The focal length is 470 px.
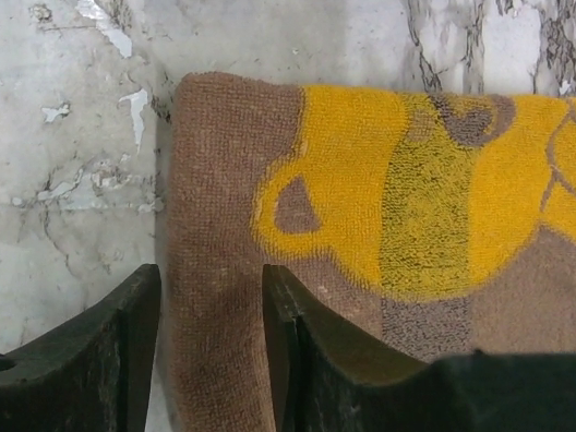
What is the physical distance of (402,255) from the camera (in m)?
0.188

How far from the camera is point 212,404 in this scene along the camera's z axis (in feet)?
0.499

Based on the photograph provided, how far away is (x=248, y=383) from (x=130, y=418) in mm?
65

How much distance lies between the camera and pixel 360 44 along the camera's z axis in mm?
195

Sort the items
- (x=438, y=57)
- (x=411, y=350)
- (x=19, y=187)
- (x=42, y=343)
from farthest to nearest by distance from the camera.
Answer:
(x=438, y=57) → (x=411, y=350) → (x=19, y=187) → (x=42, y=343)

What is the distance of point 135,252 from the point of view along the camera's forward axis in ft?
0.500

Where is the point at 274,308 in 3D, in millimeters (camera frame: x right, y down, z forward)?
(-4, 22, 113)

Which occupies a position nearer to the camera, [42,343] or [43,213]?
[42,343]

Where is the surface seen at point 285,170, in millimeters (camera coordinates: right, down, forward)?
(-1, -15, 159)

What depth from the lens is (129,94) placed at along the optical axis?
15.0 cm

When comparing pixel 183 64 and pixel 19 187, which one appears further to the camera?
pixel 183 64

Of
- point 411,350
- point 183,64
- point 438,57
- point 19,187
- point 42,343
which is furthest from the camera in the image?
point 438,57

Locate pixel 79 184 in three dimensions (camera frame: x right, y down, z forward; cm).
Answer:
(-6.6, -1.0, 14.3)

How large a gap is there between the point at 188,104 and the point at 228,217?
38 millimetres

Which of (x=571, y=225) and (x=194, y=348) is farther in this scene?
(x=571, y=225)

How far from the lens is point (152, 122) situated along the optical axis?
0.505 feet

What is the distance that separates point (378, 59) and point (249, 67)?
0.059 m

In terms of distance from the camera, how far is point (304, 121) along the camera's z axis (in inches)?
6.21

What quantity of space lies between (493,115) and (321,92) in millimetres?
78

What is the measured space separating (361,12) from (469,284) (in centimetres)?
12.0

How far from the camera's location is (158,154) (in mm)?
155

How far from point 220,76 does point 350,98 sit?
46 mm

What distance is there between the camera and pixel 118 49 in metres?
0.148
